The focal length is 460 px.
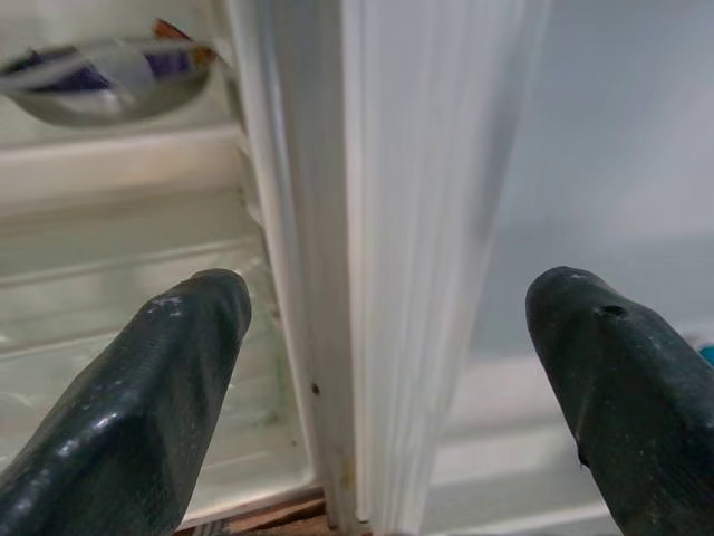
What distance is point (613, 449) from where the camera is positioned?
7.1 cm

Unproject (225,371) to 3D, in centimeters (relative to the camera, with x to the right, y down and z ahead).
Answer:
(-2.5, 2.0, 8.6)

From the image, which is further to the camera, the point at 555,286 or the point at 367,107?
the point at 367,107

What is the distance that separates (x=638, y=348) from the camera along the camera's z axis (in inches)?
2.65

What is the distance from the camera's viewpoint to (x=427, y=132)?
0.131m

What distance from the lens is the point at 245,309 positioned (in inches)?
4.04

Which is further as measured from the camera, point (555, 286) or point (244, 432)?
point (244, 432)

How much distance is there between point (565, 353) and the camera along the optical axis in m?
0.086

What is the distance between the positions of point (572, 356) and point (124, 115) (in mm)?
318

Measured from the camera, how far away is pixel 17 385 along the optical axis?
42.2cm

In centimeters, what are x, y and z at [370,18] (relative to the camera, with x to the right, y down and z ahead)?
(0.3, -6.1, 11.3)

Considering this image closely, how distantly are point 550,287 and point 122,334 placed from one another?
0.081 metres

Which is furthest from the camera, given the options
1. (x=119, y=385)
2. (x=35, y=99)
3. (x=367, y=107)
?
(x=35, y=99)

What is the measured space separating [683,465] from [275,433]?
1.813 ft

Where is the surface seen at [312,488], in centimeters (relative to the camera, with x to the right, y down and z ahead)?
(-5.5, 25.6, 52.6)

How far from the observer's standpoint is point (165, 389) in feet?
0.201

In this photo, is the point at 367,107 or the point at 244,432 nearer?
the point at 367,107

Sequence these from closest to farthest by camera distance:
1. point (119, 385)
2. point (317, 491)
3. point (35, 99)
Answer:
point (119, 385) → point (35, 99) → point (317, 491)

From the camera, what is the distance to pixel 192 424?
2.76 inches

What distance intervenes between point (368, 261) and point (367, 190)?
38 mm

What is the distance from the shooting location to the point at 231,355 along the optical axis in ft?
0.289

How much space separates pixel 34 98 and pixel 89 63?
0.041m

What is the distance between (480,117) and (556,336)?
0.223 feet
